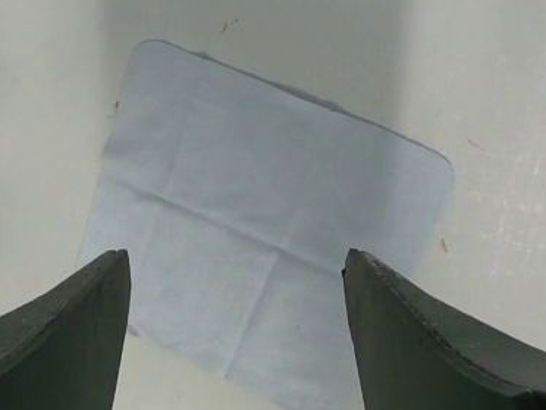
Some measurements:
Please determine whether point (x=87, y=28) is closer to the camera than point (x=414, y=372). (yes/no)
no
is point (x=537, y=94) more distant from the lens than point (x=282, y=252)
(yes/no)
no
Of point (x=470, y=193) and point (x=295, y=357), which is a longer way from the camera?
It's point (x=295, y=357).
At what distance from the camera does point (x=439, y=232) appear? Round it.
Close to 9 in.
